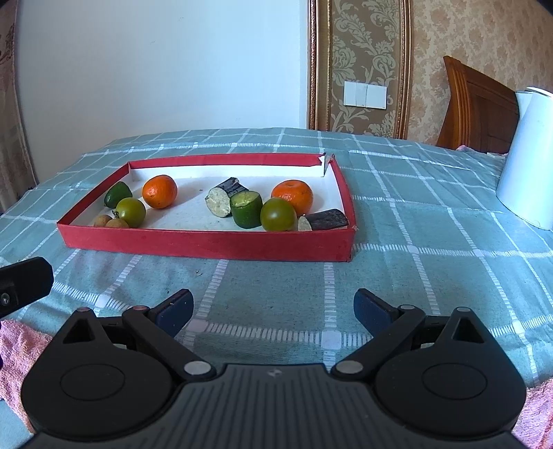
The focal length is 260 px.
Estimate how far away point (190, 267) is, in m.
0.212
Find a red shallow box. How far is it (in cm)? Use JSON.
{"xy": [185, 239], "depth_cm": 20.4}
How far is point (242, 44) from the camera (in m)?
0.704
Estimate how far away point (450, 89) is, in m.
0.773
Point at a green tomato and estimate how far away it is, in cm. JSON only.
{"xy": [279, 216], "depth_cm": 23.5}
